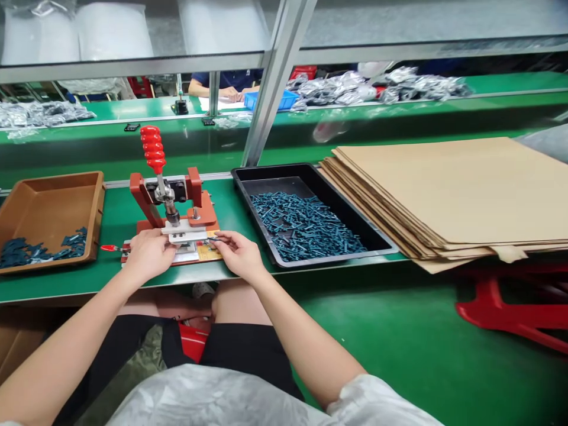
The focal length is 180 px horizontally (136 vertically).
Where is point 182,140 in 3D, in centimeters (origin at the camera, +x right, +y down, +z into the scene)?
(-64.5, -67.6, 112.6)

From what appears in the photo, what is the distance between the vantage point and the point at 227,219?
53.5 cm

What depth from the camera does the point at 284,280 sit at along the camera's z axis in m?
1.914

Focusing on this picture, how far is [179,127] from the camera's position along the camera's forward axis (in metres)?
0.994

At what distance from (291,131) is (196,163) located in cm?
78.5

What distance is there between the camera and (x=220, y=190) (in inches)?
21.16

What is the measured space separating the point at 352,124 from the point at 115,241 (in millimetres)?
1727

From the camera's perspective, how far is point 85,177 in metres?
0.382

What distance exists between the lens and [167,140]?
3.724 feet

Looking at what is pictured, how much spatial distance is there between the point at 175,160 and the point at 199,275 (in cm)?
137.4

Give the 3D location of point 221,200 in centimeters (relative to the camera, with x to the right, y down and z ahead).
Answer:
(-17.1, -5.2, 53.8)

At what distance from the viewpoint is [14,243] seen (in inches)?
8.57

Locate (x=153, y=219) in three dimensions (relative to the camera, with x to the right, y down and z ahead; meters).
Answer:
(-0.236, 0.016, 0.299)

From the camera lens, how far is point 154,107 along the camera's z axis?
274.7cm

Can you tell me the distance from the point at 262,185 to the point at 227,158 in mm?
682

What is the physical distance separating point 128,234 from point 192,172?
31.9cm

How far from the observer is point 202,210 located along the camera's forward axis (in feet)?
1.036
